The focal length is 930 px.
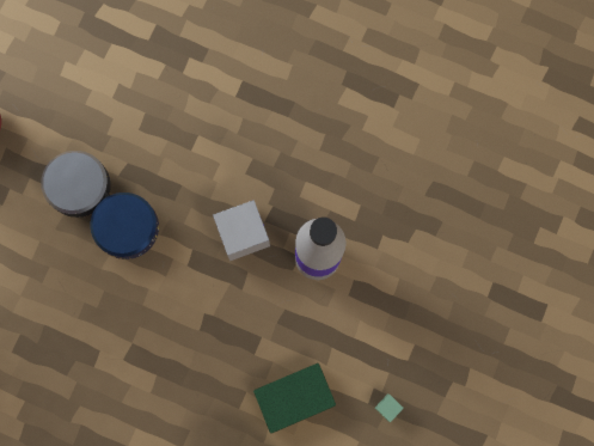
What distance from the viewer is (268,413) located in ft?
3.899

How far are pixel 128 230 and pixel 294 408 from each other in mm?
313

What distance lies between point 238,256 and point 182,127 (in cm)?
19.7

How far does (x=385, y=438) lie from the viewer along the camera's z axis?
3.978 ft

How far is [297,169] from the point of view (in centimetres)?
127.1

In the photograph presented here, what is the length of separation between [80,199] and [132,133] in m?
0.119

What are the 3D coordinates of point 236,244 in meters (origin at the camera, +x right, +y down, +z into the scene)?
(-0.078, 0.027, 1.197)

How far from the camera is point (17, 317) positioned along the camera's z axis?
4.054 ft

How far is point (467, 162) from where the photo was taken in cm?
127.4

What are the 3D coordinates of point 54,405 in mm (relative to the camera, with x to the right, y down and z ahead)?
(-310, 234, 1217)

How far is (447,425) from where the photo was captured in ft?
3.988

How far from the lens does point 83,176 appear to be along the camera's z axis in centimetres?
123.2

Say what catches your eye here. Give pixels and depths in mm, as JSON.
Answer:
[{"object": "block", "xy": [242, 230], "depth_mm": 1200}, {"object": "sponge", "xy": [294, 397], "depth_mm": 1192}, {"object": "cube", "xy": [389, 408], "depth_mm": 1194}]

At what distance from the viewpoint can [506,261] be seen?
49.29 inches
